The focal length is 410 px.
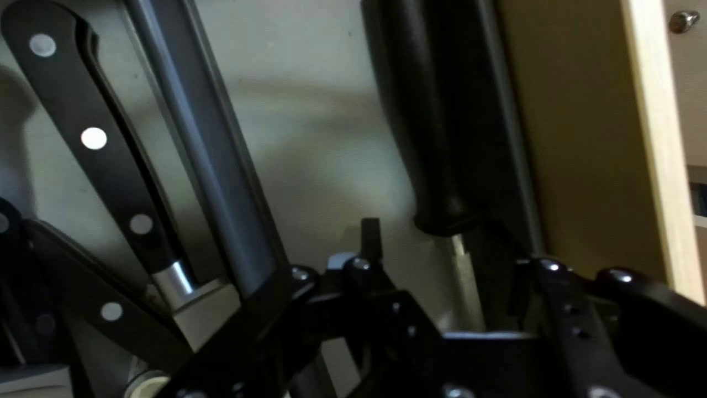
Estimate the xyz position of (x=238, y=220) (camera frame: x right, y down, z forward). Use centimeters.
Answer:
(-4.5, 0.8, 15.3)

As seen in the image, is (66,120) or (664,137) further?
(66,120)

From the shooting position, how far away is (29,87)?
15.3 cm

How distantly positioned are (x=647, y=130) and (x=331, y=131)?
0.117 m

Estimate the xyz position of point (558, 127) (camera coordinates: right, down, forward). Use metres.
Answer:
(0.071, -0.026, 0.143)

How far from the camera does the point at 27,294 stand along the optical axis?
0.144m

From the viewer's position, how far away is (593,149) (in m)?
0.131

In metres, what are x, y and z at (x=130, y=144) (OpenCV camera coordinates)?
(-0.083, -0.021, 0.150)

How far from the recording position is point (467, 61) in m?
0.160

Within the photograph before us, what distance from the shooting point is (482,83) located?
0.159m

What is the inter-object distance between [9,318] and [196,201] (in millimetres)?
74

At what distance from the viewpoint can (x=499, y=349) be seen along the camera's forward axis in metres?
0.092

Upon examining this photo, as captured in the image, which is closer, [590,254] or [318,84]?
[590,254]

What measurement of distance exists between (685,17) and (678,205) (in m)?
0.637

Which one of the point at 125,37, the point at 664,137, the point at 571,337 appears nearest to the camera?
the point at 571,337

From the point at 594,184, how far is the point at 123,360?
20.1 cm

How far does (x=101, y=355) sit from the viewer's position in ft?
0.572

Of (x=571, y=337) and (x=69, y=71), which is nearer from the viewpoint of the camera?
(x=571, y=337)

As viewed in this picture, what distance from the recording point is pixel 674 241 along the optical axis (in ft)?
0.394

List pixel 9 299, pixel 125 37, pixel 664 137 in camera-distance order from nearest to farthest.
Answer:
pixel 664 137
pixel 9 299
pixel 125 37

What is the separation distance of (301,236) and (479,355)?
115 millimetres

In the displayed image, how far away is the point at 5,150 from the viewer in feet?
0.508

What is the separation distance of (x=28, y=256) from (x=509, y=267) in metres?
0.189
